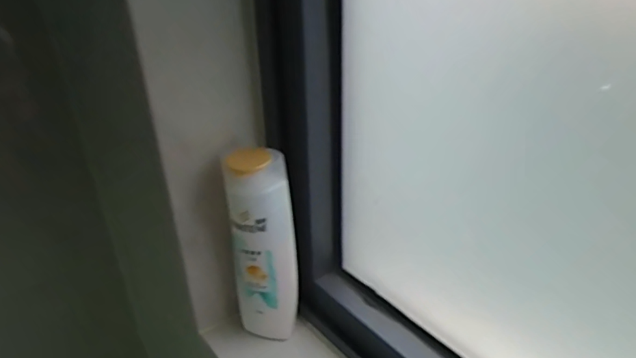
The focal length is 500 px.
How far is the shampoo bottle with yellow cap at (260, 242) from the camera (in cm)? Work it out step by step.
Edges: (252, 148), (274, 339)
True size ≈ 19.2 cm
Size in the image = √((274 − 252)² + (339 − 148)²) = 192 px
Depth = focal length × true size ÷ size in the image = 500 × 19.2 ÷ 192 = 50.0 cm
